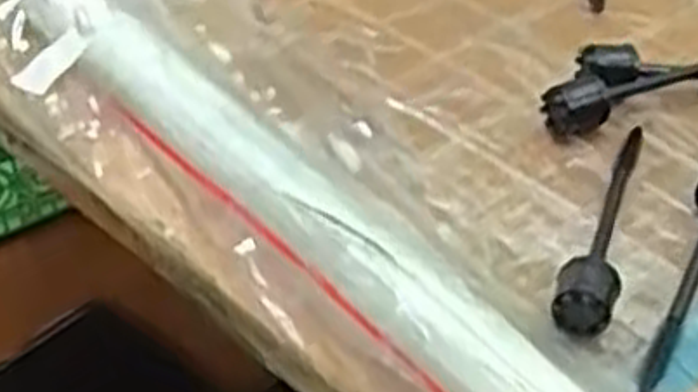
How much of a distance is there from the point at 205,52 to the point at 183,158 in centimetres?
4.8

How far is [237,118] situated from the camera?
0.339m

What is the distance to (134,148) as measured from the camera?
1.121ft

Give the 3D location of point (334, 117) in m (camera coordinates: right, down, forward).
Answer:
(-0.004, -0.023, 0.354)

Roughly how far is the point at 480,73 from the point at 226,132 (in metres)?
0.091

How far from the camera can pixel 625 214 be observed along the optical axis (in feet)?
1.089

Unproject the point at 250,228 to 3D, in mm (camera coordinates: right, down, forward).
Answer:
(-25, 8, 313)

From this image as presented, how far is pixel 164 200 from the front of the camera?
328 millimetres

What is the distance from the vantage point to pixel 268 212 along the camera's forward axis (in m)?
0.311

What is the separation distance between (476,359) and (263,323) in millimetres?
58

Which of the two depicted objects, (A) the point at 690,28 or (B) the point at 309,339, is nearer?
(B) the point at 309,339

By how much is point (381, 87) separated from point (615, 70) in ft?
0.231

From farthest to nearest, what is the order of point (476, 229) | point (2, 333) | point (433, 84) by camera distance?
point (2, 333) > point (433, 84) > point (476, 229)

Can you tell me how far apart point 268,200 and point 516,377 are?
0.083m

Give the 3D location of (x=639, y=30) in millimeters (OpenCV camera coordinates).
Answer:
(96, -55, 404)

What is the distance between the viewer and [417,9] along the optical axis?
411 mm

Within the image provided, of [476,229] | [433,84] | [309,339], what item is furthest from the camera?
[433,84]

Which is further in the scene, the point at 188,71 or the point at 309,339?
the point at 188,71

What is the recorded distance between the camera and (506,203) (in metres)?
0.336

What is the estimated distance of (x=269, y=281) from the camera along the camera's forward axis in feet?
0.995

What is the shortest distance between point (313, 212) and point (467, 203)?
0.052 metres

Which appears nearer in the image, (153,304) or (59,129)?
(59,129)

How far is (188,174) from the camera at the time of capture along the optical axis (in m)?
0.329
